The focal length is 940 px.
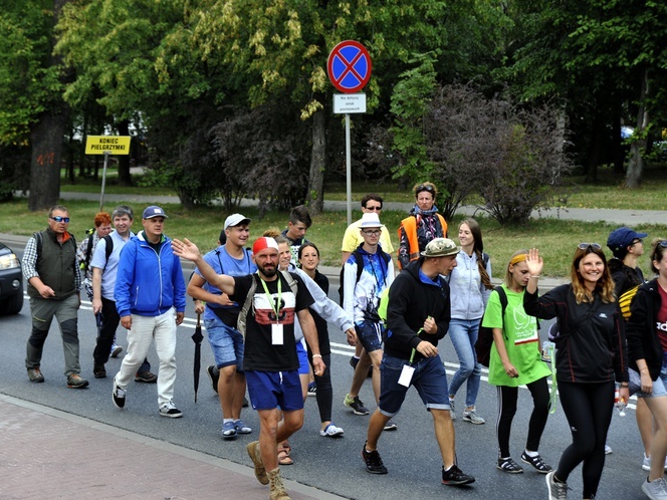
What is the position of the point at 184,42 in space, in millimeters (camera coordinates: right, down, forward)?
(-4142, -5760, 26144)

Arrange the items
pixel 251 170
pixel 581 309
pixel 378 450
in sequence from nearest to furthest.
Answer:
pixel 581 309, pixel 378 450, pixel 251 170

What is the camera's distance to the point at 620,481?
21.1ft

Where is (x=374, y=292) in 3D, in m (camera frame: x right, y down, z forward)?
(0.32, 0.33, 7.40)

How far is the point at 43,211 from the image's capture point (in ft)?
105

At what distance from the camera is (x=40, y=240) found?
9.39 metres

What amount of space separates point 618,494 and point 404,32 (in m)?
17.3

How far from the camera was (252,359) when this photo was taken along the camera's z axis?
20.0 ft

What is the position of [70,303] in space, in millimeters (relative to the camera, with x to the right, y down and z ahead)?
(-2629, 538, 9407)

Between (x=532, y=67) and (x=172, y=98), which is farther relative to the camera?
(x=532, y=67)

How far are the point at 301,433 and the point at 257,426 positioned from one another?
425 millimetres

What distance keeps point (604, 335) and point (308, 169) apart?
19287mm

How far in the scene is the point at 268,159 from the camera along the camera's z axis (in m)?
24.2

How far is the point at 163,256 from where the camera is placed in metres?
8.23

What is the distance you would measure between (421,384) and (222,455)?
1.72 metres

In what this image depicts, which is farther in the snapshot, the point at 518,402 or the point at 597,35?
the point at 597,35

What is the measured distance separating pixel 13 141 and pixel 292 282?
93.0ft

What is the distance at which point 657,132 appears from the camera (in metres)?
32.1

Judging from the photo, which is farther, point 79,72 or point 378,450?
point 79,72

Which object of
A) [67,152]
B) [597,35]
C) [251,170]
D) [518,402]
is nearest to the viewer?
[518,402]

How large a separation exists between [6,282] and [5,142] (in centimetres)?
2085

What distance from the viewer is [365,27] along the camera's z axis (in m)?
22.1

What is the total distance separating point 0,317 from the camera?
13.4 m
